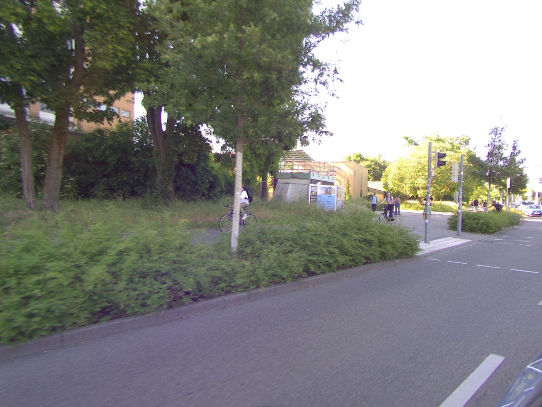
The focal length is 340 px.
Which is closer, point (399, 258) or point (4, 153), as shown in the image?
point (399, 258)

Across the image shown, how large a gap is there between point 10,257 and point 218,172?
72.3 ft

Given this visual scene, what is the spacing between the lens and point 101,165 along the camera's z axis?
21.9m

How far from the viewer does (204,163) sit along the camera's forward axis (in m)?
24.0

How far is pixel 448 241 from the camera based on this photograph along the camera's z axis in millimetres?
12459

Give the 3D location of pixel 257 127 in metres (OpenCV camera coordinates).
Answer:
(-0.22, -1.20, 5.51)

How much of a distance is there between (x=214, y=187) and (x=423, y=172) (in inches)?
952

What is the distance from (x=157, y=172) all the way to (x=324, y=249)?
43.4 feet

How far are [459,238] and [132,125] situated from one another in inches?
778

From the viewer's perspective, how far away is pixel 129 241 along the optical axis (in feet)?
14.0

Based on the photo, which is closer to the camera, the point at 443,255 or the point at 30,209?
the point at 443,255

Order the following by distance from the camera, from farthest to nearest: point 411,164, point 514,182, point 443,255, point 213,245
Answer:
1. point 411,164
2. point 514,182
3. point 443,255
4. point 213,245

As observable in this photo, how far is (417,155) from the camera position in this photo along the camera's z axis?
39904 millimetres

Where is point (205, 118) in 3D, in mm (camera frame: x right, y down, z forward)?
(-1167, -1435, 5917)

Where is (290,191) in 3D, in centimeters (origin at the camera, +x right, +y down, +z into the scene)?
(137, -80, 2323)

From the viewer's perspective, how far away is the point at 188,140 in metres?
13.3

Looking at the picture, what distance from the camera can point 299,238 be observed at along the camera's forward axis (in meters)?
6.71

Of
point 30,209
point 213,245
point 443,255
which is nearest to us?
point 213,245

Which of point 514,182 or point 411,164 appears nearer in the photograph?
point 514,182

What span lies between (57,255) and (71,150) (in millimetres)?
20277

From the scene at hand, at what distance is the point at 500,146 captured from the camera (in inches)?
730

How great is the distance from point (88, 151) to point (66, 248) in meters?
20.1

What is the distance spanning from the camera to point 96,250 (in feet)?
14.1
